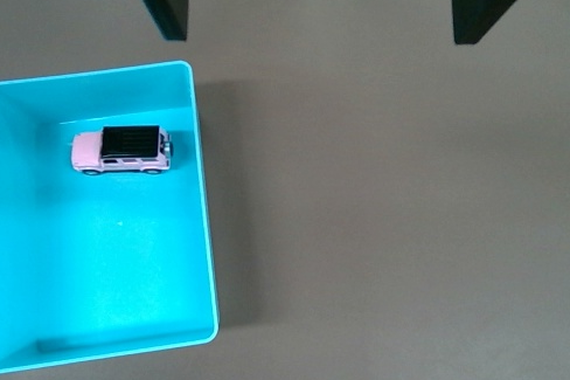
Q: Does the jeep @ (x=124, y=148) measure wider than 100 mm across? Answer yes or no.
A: no
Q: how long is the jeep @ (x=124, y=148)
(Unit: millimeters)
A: 123 mm
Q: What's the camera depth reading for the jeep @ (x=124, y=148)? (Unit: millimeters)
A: 549 mm
